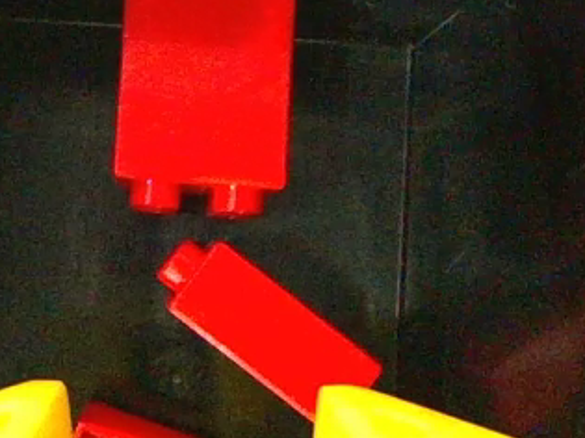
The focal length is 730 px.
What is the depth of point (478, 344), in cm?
12.5
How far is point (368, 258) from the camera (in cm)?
16.3
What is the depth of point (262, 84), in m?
0.135
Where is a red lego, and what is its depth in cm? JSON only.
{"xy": [223, 297], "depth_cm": 13.3}
